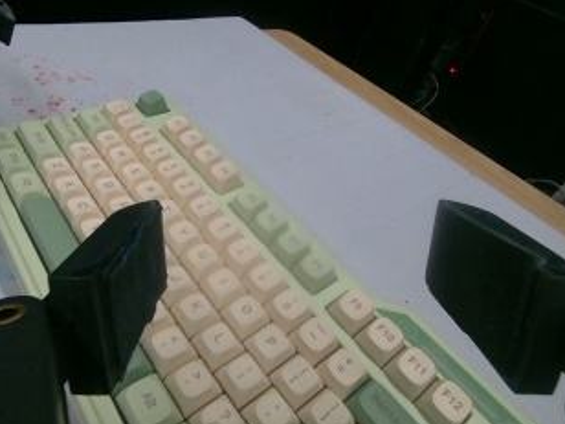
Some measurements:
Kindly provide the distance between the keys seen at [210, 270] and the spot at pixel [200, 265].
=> 0.2 in.
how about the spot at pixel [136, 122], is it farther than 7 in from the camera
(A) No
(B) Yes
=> B
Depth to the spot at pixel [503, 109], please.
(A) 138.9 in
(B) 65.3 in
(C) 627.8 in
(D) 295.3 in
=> B
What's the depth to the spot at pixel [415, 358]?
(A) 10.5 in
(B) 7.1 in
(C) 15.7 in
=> B
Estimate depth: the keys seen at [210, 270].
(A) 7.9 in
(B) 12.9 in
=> A
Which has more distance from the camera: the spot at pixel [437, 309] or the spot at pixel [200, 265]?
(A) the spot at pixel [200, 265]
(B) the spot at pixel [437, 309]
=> B
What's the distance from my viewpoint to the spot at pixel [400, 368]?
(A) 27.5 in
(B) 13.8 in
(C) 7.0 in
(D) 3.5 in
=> C
